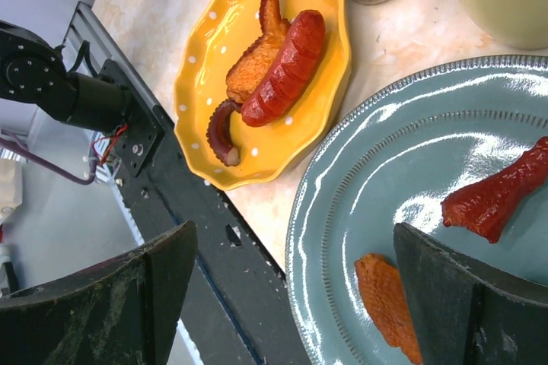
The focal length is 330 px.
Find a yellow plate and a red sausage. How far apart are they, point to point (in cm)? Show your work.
Yellow plate: pixel (272, 144), depth: about 26.4 cm
Red sausage: pixel (277, 93), depth: about 23.7 cm
Difference across the image: about 3.4 cm
Depth difference = 26.4 - 23.7 = 2.7 cm
Total distance = sqrt(difference across the image^2 + depth difference^2) = sqrt(3.4^2 + 2.7^2) = 4.3 cm
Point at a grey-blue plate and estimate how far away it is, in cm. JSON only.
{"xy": [447, 125], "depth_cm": 18.6}
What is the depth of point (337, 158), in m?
0.217
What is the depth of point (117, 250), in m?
0.397
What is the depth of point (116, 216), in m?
0.408
